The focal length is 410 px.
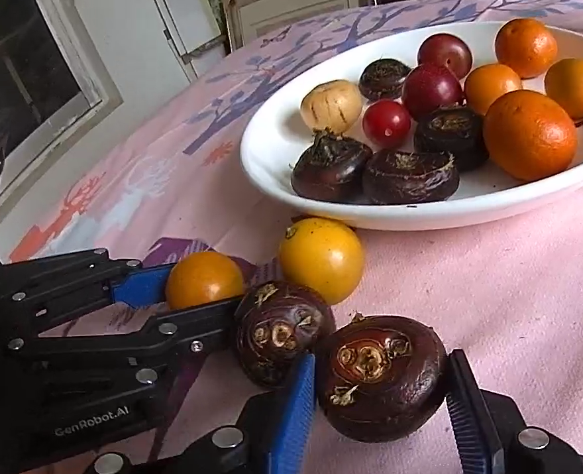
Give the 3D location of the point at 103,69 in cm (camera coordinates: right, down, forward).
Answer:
(-68.6, -57.5, 124.4)

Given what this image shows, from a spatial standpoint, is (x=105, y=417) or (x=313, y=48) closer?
(x=105, y=417)

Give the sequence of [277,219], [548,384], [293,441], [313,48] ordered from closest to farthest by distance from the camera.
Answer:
1. [293,441]
2. [548,384]
3. [277,219]
4. [313,48]

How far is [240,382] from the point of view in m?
0.170

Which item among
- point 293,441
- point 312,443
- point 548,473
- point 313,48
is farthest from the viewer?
point 313,48

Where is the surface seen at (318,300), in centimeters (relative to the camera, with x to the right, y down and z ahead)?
(0.9, 2.2, 13.8)

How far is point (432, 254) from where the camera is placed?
17.5 centimetres

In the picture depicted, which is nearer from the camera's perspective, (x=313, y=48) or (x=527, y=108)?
(x=527, y=108)

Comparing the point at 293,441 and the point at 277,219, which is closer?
the point at 293,441

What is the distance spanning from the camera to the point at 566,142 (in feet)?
0.470

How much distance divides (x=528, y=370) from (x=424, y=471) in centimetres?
5.0

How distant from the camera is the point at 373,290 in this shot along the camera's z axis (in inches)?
6.90

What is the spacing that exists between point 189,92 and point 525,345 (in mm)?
569

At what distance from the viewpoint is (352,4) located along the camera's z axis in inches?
44.03

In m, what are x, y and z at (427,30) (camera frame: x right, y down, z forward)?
(0.110, -0.184, 0.312)

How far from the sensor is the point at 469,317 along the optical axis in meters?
0.144

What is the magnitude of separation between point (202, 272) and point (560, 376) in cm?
14.6

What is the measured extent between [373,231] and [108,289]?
136 millimetres

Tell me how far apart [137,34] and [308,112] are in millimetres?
1345

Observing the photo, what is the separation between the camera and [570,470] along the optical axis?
53 millimetres

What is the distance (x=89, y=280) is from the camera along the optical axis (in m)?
0.181

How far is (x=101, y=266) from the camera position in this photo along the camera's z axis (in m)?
0.190
